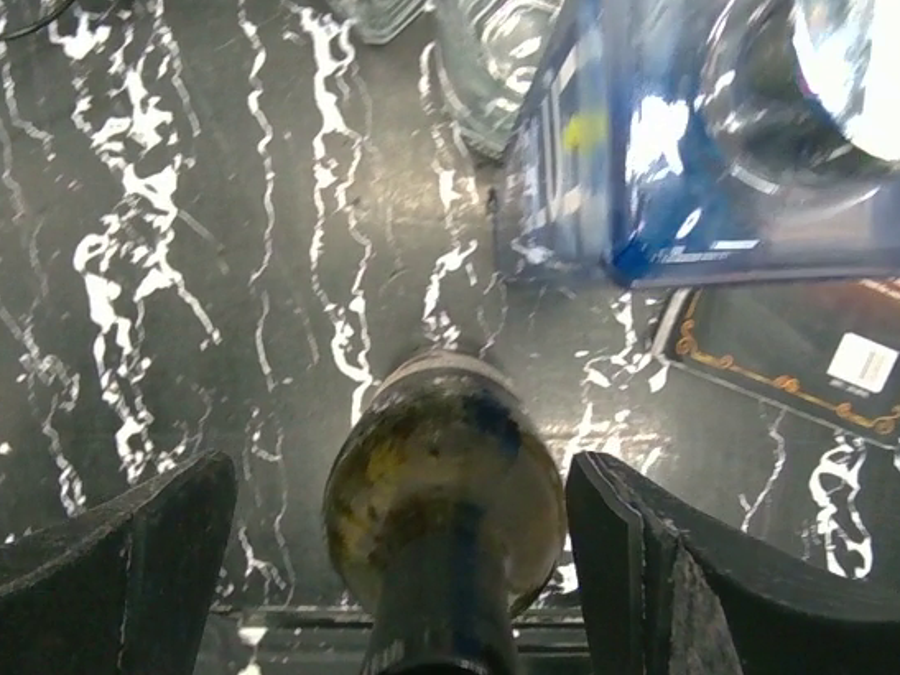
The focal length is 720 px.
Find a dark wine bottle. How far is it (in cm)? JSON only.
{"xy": [445, 489], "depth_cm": 18.4}
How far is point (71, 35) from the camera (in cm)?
37.1
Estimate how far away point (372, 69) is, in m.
0.371
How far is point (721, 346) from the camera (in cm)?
37.7
